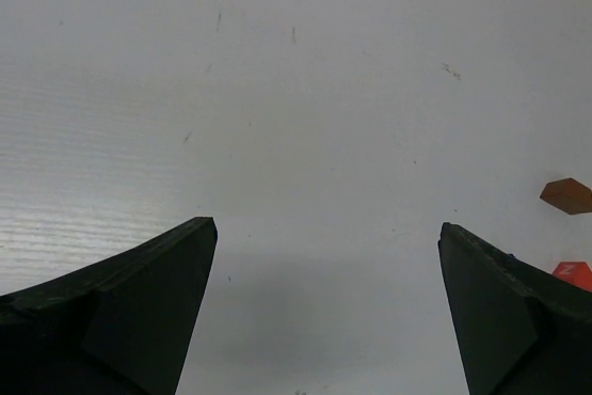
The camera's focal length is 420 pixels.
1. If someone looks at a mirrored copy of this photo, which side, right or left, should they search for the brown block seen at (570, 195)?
left
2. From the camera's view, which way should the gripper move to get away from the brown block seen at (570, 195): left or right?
left
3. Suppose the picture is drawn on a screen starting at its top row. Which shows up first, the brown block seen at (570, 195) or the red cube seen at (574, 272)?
the brown block
